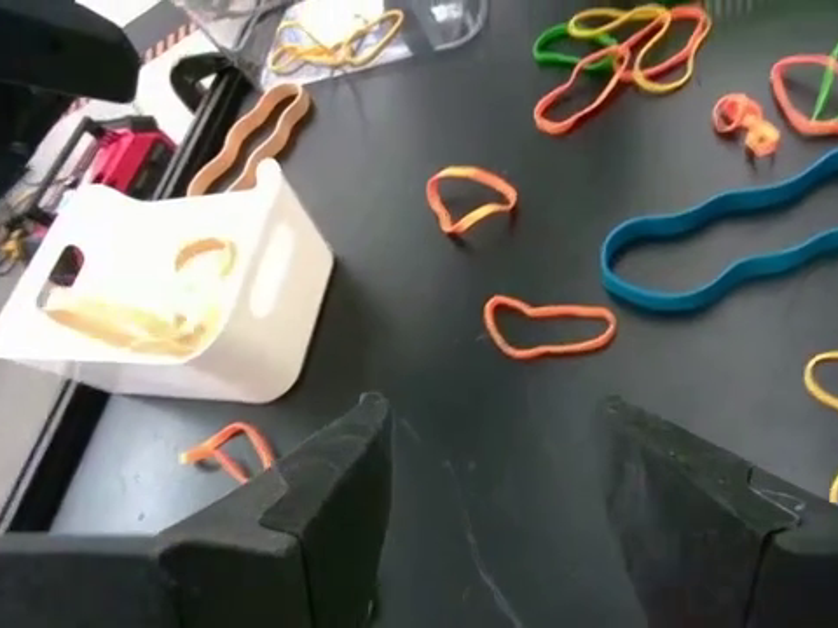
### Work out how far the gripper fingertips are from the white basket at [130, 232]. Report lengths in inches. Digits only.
16.2

